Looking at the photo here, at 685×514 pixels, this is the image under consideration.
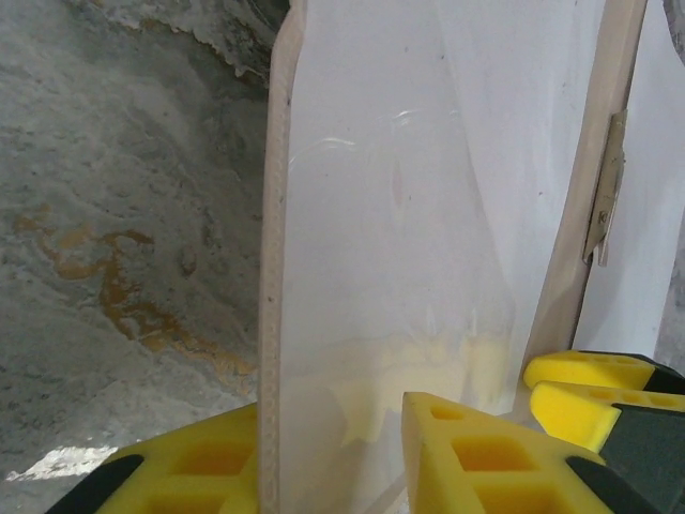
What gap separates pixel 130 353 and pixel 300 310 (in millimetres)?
43

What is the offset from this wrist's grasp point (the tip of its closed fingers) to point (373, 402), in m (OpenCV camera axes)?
(0.007, 0.010, 0.038)

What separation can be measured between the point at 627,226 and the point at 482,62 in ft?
0.71

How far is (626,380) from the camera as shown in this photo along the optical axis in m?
0.22

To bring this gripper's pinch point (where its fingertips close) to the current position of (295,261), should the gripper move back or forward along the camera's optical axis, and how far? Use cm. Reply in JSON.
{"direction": "forward", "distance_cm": 1.9}

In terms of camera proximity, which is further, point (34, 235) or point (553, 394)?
point (553, 394)

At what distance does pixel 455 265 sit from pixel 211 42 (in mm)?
116

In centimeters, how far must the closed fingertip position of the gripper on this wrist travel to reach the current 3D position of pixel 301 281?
3.7

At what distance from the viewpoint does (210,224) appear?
0.11 meters

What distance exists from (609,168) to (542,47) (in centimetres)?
10.5

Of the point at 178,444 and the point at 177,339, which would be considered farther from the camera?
the point at 177,339

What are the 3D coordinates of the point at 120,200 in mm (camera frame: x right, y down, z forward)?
(-53, -13, 98)

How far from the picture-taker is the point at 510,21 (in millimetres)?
175

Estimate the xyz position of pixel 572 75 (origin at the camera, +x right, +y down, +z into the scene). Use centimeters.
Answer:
(11.8, -9.6, 21.9)

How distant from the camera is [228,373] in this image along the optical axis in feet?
0.40

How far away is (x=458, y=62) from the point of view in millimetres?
154

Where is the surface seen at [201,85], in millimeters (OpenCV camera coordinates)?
(-37, -44, 106)

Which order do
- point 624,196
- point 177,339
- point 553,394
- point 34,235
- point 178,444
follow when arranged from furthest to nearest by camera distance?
point 624,196 > point 553,394 > point 177,339 > point 34,235 > point 178,444

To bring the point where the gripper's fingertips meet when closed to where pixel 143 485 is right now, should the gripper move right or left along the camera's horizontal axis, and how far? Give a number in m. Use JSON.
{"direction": "left", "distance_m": 0.029}

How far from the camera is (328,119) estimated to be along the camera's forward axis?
0.389 ft

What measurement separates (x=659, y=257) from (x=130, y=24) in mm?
449

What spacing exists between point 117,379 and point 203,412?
2.6 centimetres

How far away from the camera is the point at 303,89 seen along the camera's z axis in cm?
11.3

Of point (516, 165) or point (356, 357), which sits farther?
point (516, 165)

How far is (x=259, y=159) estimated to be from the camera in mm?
119

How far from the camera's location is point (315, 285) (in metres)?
0.12

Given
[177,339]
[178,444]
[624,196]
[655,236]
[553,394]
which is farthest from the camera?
[655,236]
